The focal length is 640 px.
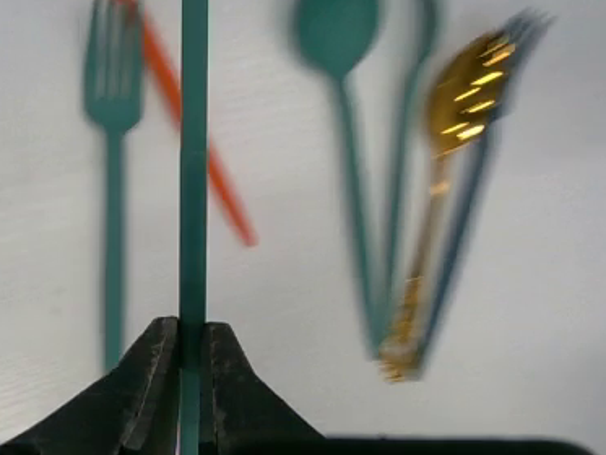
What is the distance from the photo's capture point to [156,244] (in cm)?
25.1

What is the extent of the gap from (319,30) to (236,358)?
0.575 ft

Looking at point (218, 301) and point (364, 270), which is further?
point (364, 270)

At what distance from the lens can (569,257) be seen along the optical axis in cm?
35.3

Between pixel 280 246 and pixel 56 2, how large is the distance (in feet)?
0.427

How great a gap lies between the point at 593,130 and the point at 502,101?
0.255ft

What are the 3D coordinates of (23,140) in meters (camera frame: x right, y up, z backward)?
(-0.102, 0.032, -0.221)

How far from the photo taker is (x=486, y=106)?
28.9 centimetres

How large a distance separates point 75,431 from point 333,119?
217mm

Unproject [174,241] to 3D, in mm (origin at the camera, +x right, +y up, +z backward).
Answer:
(-52, -6, -254)

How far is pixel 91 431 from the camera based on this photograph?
77mm

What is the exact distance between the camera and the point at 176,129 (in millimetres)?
247

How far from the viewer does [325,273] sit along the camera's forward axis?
288 mm

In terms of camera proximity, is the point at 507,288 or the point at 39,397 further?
the point at 507,288

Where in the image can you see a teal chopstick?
(194,106)

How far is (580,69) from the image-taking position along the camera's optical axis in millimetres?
334

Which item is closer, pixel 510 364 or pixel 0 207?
pixel 0 207

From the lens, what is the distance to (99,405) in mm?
87
